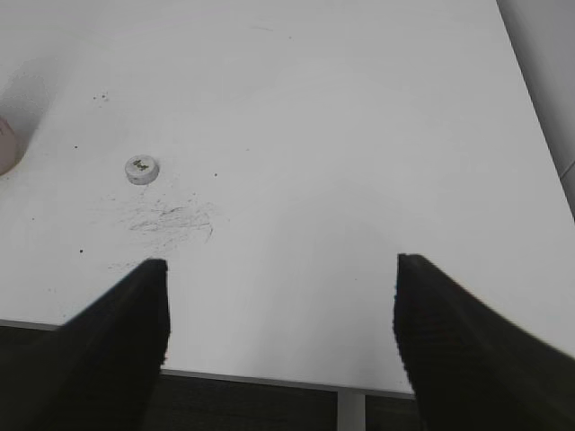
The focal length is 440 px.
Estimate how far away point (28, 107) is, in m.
0.480
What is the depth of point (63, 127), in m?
0.465
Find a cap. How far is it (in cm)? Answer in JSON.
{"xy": [141, 169], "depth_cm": 42.3}
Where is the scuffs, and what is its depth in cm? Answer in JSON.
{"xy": [166, 218], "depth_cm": 40.5}
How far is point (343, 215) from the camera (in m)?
0.412
